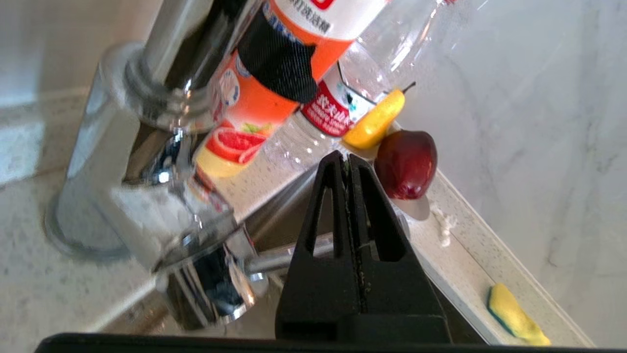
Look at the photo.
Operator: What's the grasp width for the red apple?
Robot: A gripper closing on the red apple needs an opening of about 73mm.
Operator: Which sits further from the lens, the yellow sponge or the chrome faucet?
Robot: Of the two, the chrome faucet and the yellow sponge, the farther is the yellow sponge.
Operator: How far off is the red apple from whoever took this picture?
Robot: The estimated depth of the red apple from the camera is 365mm.
